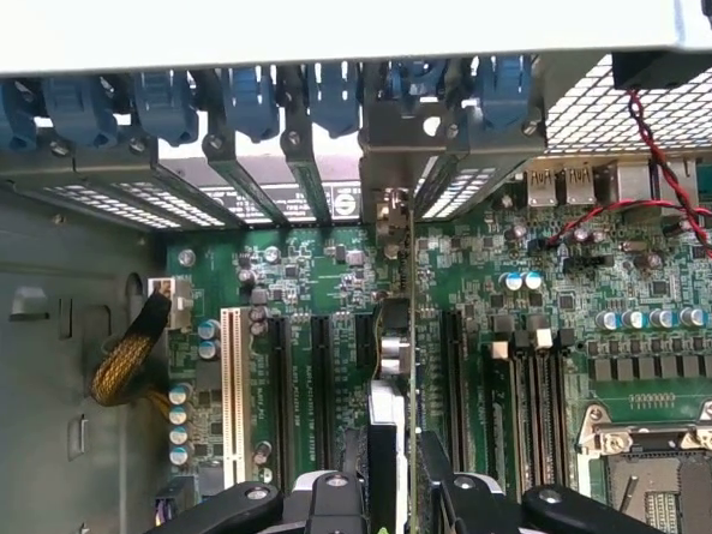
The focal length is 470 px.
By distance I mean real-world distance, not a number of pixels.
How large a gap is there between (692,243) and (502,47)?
0.207 metres

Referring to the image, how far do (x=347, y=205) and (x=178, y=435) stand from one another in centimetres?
13.3

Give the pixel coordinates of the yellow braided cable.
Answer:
(124, 358)

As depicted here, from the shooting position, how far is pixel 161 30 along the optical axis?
0.080 m

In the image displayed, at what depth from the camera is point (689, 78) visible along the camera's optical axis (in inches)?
3.95

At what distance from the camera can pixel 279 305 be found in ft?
0.745

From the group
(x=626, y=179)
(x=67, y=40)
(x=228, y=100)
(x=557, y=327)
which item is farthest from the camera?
(x=557, y=327)

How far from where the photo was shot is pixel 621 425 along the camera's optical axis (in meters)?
0.222

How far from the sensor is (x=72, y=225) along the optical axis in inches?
6.51

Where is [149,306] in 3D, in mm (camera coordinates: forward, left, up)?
(175, 77, -15)

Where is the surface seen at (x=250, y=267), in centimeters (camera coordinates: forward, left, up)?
(22.9, 5.1, 0.0)

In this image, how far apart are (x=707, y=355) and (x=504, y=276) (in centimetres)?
10.3

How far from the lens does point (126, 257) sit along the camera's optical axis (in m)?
0.204

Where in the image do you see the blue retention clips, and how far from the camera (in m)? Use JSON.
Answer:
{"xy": [247, 100], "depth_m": 0.108}

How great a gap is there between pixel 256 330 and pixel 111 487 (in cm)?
8.4

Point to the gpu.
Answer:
(410, 333)

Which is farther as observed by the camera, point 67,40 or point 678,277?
point 678,277

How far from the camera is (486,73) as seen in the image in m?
0.108

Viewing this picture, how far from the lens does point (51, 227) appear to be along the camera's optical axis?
0.153 m

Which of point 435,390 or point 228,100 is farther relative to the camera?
point 435,390
